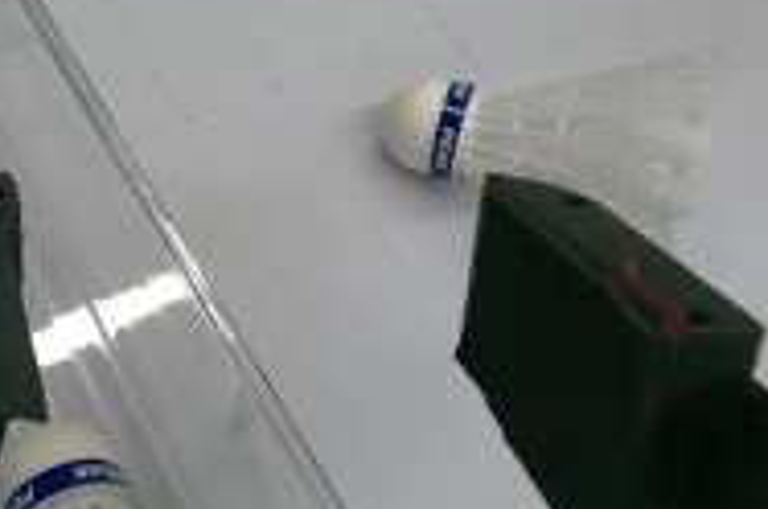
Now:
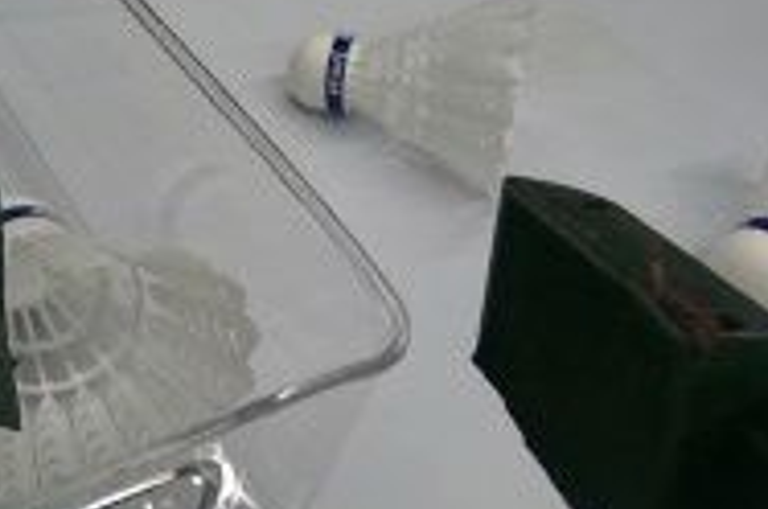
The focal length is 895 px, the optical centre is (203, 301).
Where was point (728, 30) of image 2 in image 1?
out of view
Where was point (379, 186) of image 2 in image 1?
hidden
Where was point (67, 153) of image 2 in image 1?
[112, 276]
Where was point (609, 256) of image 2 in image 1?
on the gripper
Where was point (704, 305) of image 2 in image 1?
on the gripper
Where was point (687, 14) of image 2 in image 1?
out of view
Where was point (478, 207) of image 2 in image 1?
hidden
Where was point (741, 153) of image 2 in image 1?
out of view
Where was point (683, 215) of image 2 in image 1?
out of view
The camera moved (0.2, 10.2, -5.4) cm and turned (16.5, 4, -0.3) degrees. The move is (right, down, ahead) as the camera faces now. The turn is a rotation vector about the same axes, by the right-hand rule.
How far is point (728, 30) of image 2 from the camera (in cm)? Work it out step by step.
Match in image 1: out of view, so can't triangulate
Depth by eye ~ 40.6 cm
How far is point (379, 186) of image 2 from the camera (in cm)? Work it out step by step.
Match in image 1: hidden, so can't triangulate
Depth by eye ~ 28.7 cm
